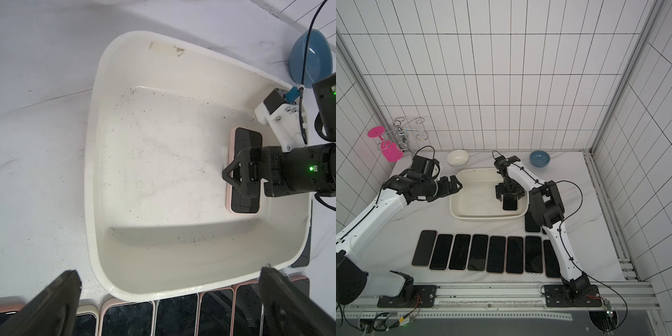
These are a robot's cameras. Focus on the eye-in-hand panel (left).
(1) Any idea how far the spot at (100,177) is from the storage box at (93,174) in cm?
Solution: 7.5
(2) Any idea how far the spot at (27,137) is from the spot at (201,260) in cm?
Solution: 28.0
(3) Any idea how far the spot at (70,63) is from the spot at (61,19) in cm?
Solution: 5.2
